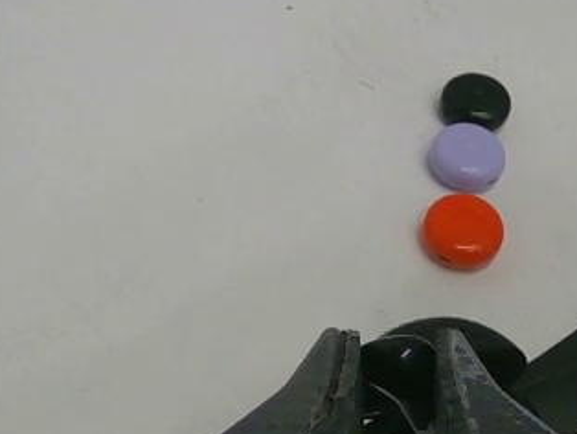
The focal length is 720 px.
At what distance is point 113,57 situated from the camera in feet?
1.731

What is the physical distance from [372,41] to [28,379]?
1.086 feet

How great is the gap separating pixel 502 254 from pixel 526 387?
0.847 feet

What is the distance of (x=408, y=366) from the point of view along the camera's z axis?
141 millimetres

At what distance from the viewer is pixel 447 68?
52.8 cm

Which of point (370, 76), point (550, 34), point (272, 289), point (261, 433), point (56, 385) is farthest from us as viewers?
point (550, 34)

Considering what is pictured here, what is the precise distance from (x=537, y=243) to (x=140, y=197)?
24.4cm

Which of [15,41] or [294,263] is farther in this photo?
[15,41]

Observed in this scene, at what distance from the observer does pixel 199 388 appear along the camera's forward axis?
1.237 ft

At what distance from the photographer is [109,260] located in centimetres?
42.6

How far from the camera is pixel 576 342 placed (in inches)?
7.04

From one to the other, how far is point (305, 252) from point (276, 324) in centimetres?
5.0

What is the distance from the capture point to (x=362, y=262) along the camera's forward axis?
1.392ft

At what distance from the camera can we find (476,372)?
0.112 meters

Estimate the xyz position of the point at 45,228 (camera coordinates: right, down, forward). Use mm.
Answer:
(-138, 8, 439)

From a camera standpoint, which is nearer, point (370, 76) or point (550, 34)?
point (370, 76)

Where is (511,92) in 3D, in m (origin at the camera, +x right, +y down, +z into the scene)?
(0.163, -0.091, 0.514)

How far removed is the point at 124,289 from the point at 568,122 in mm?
320

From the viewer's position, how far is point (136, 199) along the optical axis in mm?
452

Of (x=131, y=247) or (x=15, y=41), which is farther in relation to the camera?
(x=15, y=41)

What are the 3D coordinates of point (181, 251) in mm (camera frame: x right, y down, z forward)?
(-60, 20, 429)

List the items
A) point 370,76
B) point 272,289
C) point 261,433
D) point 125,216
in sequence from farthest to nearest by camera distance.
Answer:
point 370,76 > point 125,216 > point 272,289 > point 261,433

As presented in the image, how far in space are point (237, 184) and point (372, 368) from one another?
0.323 meters
